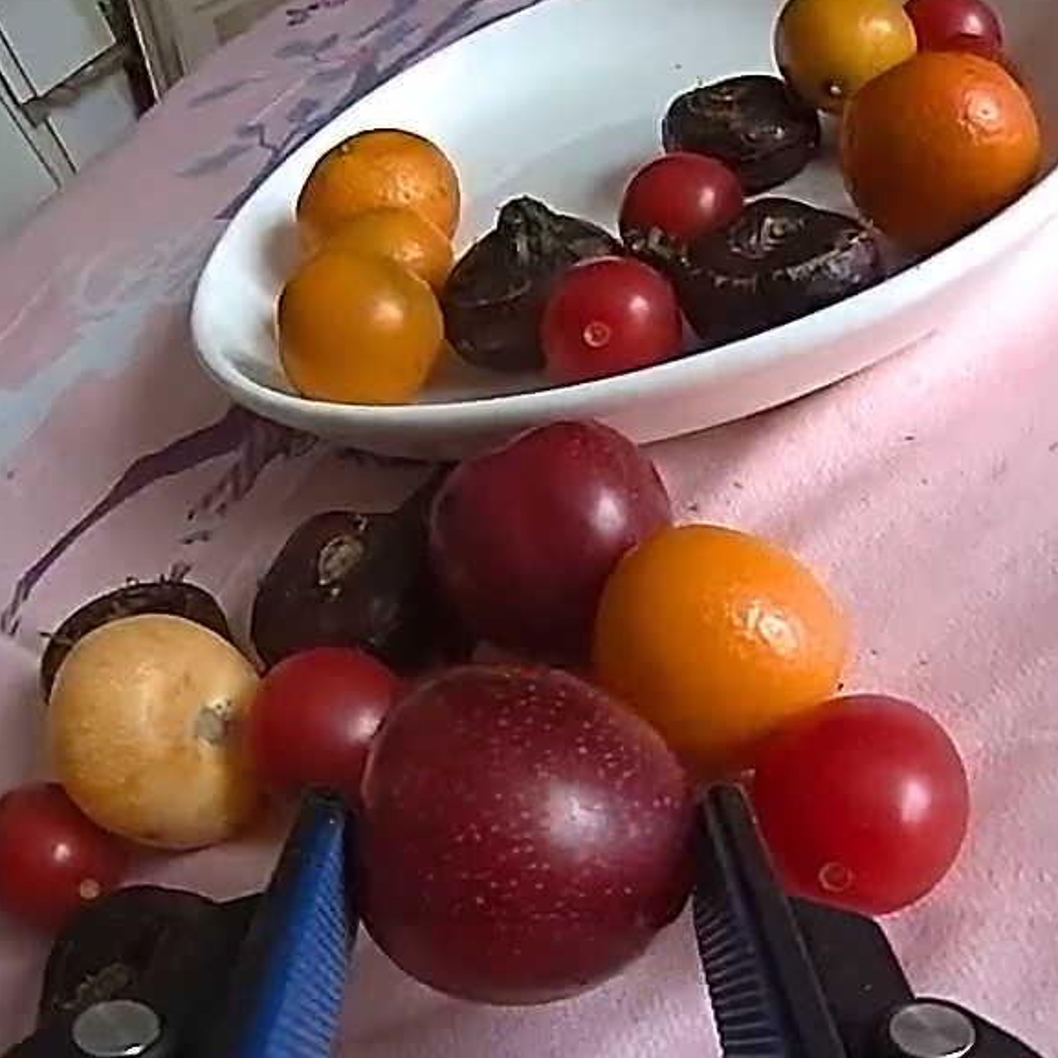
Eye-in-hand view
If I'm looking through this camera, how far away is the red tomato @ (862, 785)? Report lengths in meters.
0.131 meters
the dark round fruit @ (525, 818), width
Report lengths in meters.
0.034 meters
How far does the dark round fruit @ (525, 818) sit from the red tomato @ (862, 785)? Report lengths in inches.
1.8 inches
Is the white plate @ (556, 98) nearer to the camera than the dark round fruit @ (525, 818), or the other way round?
The dark round fruit
